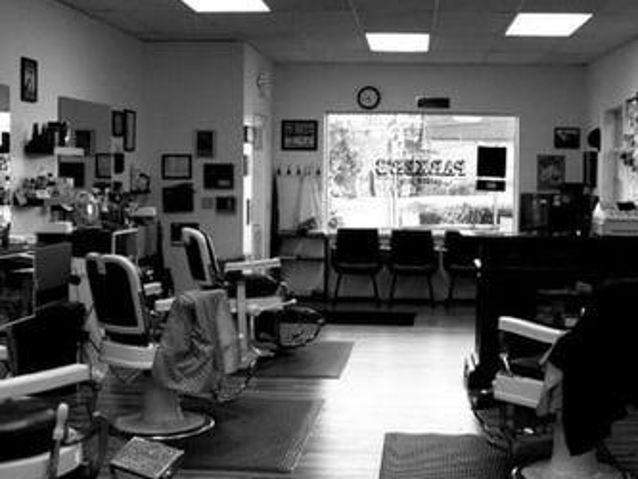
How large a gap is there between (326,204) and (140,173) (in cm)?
265

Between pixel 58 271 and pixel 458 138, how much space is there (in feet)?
20.0

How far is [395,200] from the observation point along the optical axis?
11229mm

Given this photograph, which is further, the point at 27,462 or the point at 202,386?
the point at 202,386

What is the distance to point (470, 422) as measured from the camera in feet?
18.2

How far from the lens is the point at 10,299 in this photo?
528 centimetres

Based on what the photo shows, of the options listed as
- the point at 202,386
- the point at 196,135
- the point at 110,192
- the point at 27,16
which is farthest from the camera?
the point at 196,135

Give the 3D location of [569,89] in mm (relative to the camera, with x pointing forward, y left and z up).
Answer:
(10775, -2729, 1636)

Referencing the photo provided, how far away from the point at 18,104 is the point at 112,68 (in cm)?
208

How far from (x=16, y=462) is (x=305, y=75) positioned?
8306mm

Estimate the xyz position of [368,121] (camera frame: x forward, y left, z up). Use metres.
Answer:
(11.16, -0.56, 1.31)

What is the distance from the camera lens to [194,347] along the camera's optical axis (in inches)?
197

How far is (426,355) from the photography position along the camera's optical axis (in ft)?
25.1

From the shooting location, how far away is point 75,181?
24.5 ft

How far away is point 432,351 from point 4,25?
3.88 m

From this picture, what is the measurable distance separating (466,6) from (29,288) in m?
3.79

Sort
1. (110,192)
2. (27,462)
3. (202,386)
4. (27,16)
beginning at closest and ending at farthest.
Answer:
(27,462)
(202,386)
(27,16)
(110,192)

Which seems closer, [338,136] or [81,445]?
[81,445]

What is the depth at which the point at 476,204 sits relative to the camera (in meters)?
11.1

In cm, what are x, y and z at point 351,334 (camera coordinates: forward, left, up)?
(866, -28, -83)

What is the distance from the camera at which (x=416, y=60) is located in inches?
417

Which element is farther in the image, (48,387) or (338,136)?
(338,136)

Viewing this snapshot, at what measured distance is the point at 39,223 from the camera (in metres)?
6.86
